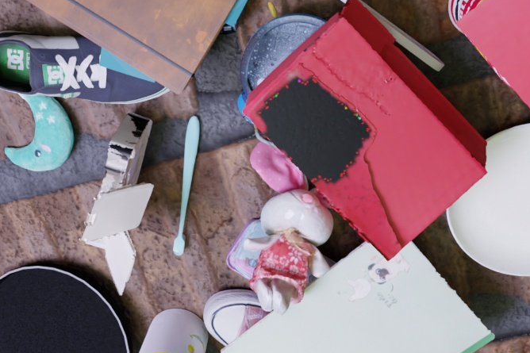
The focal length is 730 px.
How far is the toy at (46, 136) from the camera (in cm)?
87.6
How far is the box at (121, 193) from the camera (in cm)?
80.1
